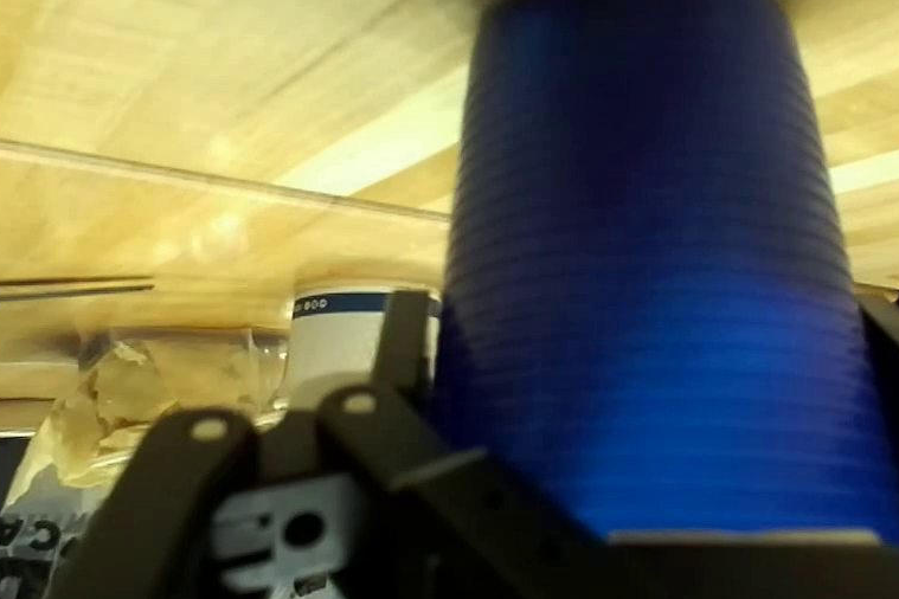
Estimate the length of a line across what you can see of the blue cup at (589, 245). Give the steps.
Actual span ≈ 6.5 cm
Endpoints: (450, 242), (845, 253)
Span in the image = √((845 - 450)² + (253 - 242)²) = 395 px
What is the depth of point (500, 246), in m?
0.138
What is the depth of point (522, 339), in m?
0.127
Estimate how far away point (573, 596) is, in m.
0.076
